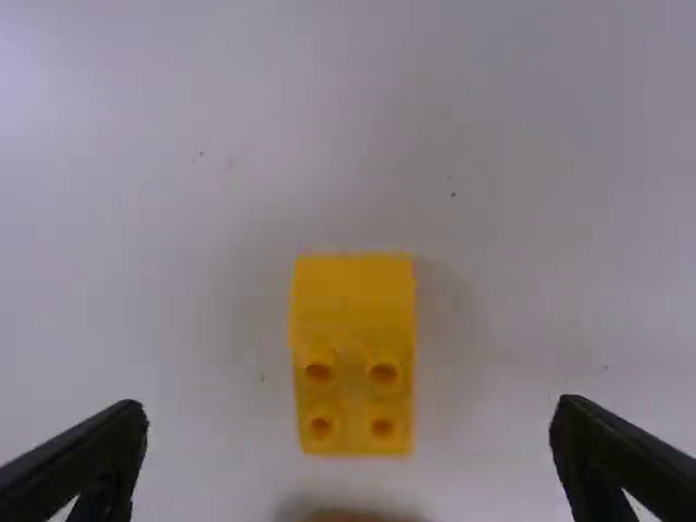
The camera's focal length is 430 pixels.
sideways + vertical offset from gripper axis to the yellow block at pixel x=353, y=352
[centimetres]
right by 0.0 cm, then up by 1.2 cm
